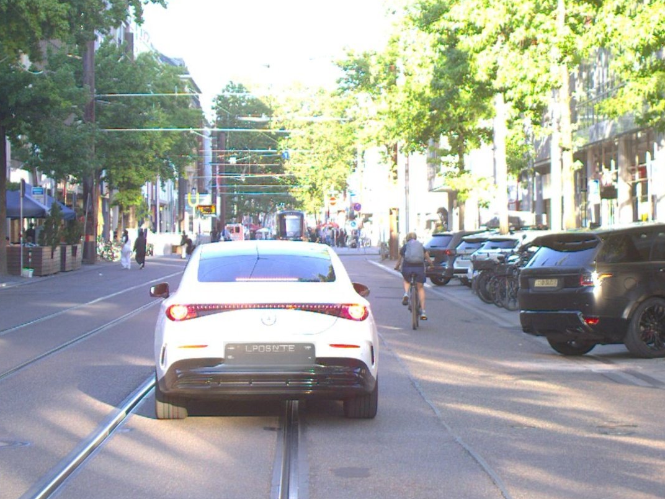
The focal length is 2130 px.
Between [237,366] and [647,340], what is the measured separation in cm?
1174

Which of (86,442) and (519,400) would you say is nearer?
(86,442)

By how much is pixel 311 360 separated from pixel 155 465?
8.61ft

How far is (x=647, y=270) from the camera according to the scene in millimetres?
27025

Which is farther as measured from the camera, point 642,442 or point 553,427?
point 553,427

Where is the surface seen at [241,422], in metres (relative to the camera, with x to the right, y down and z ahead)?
(-0.74, 1.40, 17.18)

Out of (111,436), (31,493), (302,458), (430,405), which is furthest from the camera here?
(430,405)

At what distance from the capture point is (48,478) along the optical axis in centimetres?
1348

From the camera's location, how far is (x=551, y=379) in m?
23.2

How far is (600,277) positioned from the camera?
26762 millimetres

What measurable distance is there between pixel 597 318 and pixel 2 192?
164 ft

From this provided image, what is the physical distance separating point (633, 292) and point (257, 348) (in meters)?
11.5

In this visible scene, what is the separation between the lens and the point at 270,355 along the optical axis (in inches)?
642

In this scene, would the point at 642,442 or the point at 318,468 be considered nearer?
the point at 318,468

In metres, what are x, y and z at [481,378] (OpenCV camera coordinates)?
(1.61, 1.39, 22.98)

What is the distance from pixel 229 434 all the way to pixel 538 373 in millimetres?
8640

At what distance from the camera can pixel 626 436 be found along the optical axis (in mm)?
16725

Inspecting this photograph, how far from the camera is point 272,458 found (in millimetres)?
14637

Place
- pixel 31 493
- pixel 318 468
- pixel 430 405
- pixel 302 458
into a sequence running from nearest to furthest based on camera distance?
pixel 31 493, pixel 318 468, pixel 302 458, pixel 430 405

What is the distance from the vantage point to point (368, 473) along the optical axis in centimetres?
1350

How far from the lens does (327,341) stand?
16314mm

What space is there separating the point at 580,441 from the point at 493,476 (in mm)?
2583

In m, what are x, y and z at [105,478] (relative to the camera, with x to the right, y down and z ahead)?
(-1.43, 1.44, 13.43)
